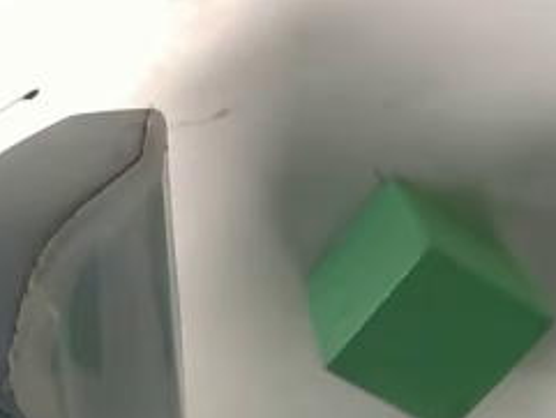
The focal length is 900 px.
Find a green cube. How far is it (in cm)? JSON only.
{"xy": [425, 310], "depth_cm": 20.7}
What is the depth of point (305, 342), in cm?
25.9
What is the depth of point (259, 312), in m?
0.254
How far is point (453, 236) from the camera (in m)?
0.219
